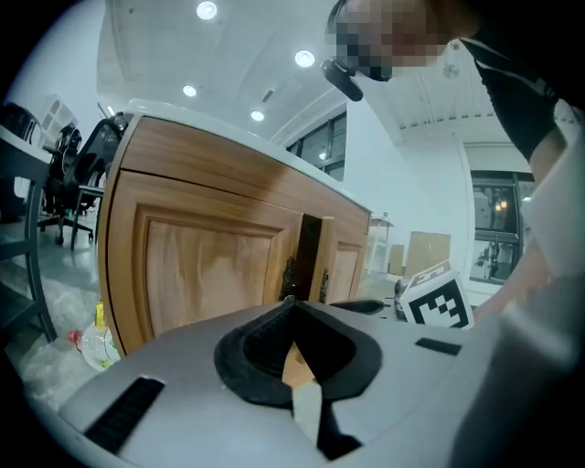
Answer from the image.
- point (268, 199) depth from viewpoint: 8.1 inches
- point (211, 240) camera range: 6.5 inches
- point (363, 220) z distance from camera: 15.3 inches
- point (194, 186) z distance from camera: 5.7 inches
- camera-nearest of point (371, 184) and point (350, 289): Point (350, 289)
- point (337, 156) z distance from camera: 132.9 inches
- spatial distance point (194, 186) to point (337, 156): 159.2 inches
